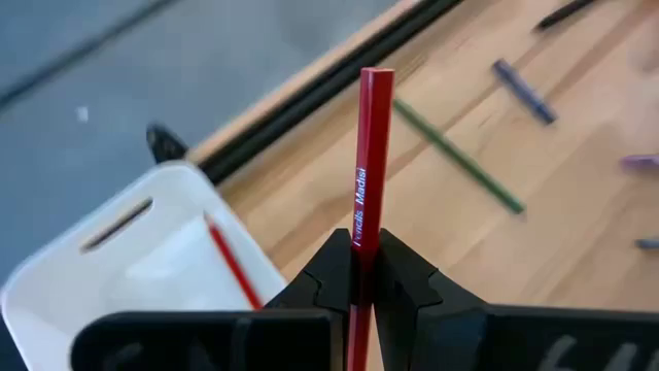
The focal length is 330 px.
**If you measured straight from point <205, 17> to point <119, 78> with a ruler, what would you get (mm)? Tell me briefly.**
369 mm or so.

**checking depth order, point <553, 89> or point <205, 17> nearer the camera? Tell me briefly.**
Point <553, 89> is the nearer one.

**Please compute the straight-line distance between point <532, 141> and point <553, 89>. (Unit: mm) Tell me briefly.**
About 62 mm apart.

